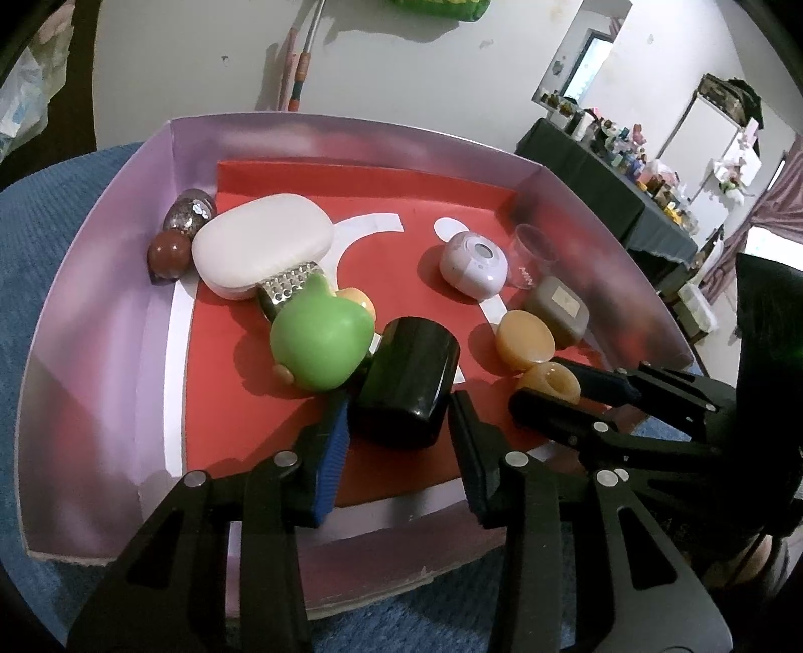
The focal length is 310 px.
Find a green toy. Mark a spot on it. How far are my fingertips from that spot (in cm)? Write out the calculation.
Where the fingertips would meet: pixel (397, 401), depth ≈ 13.1 cm
Green toy: pixel (321, 346), depth ≈ 10.7 cm
Forward = object depth - fingertip depth = 10.7 - 13.1 = -2.4 cm
Right of the fingertips ≈ -2.7 cm
Down from the fingertips ≈ -2.6 cm
Distance = √(forward² + right² + down²) = √((-2.4)² + (-2.7)² + (-2.6)²) = 4.5 cm
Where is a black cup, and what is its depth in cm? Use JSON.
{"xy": [407, 382], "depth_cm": 10.6}
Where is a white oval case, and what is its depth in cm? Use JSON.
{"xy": [262, 249], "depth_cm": 13.7}
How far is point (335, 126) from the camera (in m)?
0.174
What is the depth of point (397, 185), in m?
0.224
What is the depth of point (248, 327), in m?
0.137
